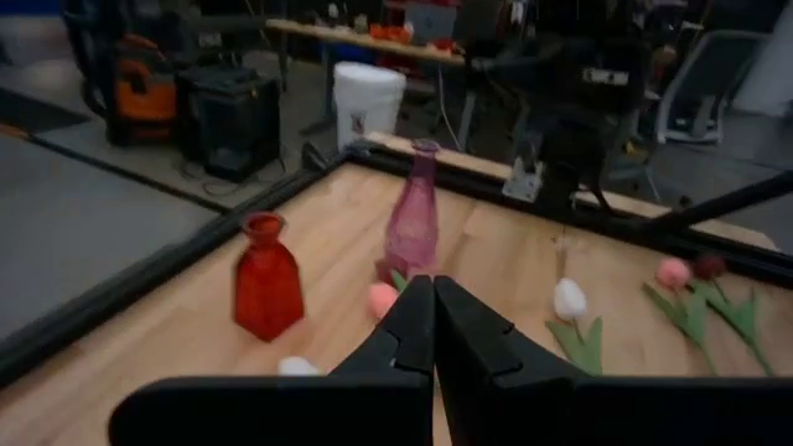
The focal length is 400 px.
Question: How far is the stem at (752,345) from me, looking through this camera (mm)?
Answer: 442 mm

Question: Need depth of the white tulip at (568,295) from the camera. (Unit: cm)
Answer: 44.6 cm

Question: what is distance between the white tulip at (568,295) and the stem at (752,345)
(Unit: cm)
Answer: 21.3 cm

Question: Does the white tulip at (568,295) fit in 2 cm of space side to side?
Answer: No

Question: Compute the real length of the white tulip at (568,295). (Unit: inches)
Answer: 1.8 in

